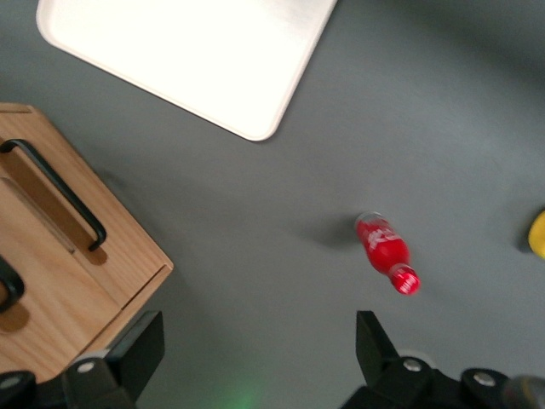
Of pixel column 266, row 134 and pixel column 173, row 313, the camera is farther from pixel column 173, row 313.
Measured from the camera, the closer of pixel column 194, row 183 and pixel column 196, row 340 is pixel column 194, row 183.
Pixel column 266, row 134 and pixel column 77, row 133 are 306 millimetres apart.
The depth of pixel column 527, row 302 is 556 millimetres.
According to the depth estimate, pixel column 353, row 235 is 543 millimetres from the camera.
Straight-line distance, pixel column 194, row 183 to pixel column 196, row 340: 303 millimetres.
